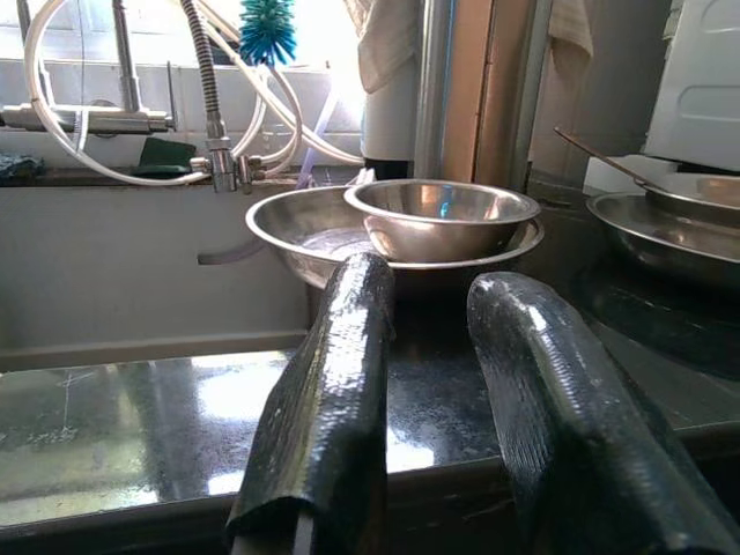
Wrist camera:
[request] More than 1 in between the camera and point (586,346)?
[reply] yep
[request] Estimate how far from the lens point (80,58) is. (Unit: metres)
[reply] 0.566
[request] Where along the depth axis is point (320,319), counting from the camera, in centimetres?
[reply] 7.6
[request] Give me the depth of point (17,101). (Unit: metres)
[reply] 0.542
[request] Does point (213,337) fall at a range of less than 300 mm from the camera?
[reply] nope
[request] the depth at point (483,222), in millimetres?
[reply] 265
